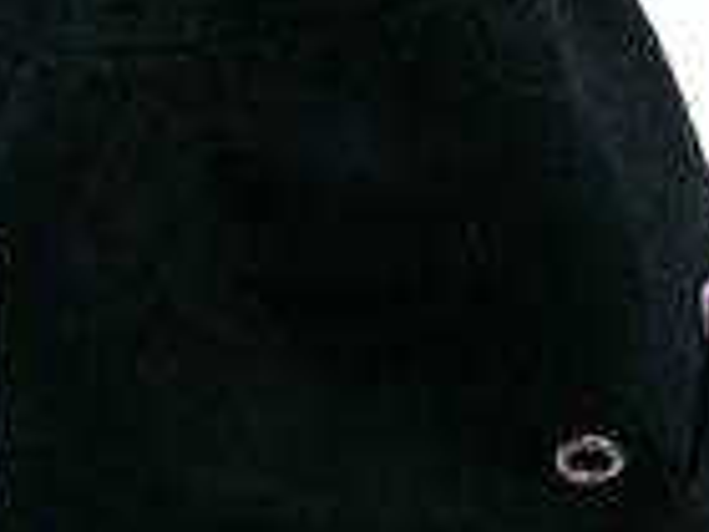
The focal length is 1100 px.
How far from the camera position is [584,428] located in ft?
0.447

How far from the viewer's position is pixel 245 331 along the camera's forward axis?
0.434 ft

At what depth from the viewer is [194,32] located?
0.378 feet

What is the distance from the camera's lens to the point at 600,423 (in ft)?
0.446

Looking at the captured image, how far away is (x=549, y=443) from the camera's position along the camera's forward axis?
0.137 m

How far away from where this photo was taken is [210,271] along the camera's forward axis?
0.421 ft

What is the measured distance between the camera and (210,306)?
0.130 meters

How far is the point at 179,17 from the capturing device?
0.115 meters
